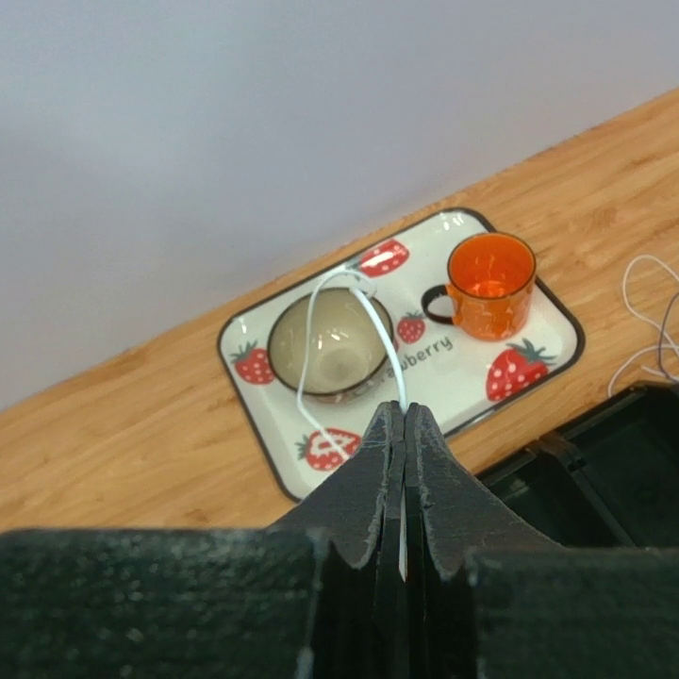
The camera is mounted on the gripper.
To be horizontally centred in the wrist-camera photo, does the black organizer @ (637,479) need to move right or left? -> left
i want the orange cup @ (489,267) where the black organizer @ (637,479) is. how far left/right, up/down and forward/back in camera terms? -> right by 13 cm, then down by 21 cm, then back by 7 cm
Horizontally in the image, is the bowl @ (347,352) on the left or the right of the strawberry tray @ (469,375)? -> left
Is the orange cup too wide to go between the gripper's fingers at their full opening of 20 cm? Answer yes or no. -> no
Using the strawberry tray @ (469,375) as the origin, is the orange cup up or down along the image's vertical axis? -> up
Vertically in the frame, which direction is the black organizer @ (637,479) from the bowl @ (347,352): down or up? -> down
